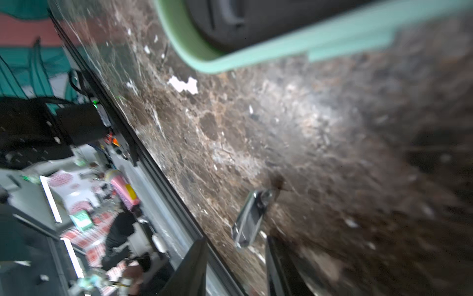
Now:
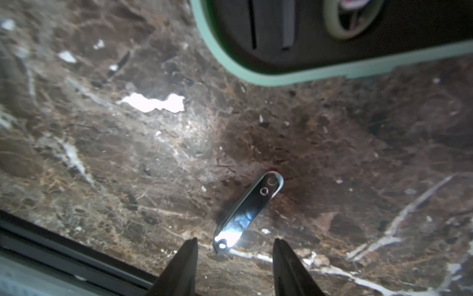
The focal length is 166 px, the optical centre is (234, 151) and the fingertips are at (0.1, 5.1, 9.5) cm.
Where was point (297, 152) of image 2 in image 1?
[290, 159]
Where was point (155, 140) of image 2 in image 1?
[186, 116]
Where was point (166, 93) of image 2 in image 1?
[187, 76]
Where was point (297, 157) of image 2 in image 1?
[291, 167]
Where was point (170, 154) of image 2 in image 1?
[194, 129]
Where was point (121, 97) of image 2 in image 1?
[168, 79]
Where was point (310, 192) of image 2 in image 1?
[309, 218]
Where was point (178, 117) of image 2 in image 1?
[195, 98]
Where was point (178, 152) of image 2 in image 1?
[198, 129]
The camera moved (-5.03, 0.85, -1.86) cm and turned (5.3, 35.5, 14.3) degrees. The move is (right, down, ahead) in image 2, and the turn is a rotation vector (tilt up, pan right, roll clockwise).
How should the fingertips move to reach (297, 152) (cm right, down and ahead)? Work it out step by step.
Same point in image 1: (290, 159)
Lens distortion: small
Without the rotation = (290, 159) rotated by (-5.3, -35.5, -14.3) degrees = (187, 174)
Shift in x = 187 - 297 = -110 px
Pixels from centre = 187 - 234 = -47 px
Depth = (focal length × move right - pixels from centre × move ahead) / shift = (166 × (-5.03) - (-47) × (-1.86)) / (-110) = (-834.98 - 87.42) / (-110) = -922.4 / (-110) = 8.4 cm
Right of the camera = (x - centre x) × depth / focal length = (297 - 234) × 8.4 / 166 = 3.2 cm
Down from the camera = (y - centre y) × depth / focal length = (152 - 151) × 8.4 / 166 = 0.1 cm
Offset = (right, down, depth) - fingertips = (3.2, 0.1, 8.4) - (0.1, 5.1, 9.5) = (3.1, -5.0, -1.1) cm
Between the fingers? no
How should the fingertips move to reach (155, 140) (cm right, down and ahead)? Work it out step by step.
Same point in image 1: (186, 116)
Lens distortion: small
Without the rotation = (186, 116) rotated by (-5.3, -35.5, -14.3) degrees = (17, 155)
Shift in x = 17 - 155 = -138 px
Pixels from centre = 17 - 234 = -217 px
Depth = (focal length × move right - pixels from centre × move ahead) / shift = (166 × (-5.03) - (-217) × (-1.86)) / (-138) = (-834.98 - 403.62) / (-138) = -1238.6 / (-138) = 9.0 cm
Right of the camera = (x - centre x) × depth / focal length = (155 - 234) × 9.0 / 166 = -4.3 cm
Down from the camera = (y - centre y) × depth / focal length = (140 - 151) × 9.0 / 166 = -0.6 cm
Offset = (right, down, depth) - fingertips = (-4.3, -0.6, 9.0) - (0.1, 5.1, 9.5) = (-4.4, -5.7, -0.5) cm
Between the fingers? no
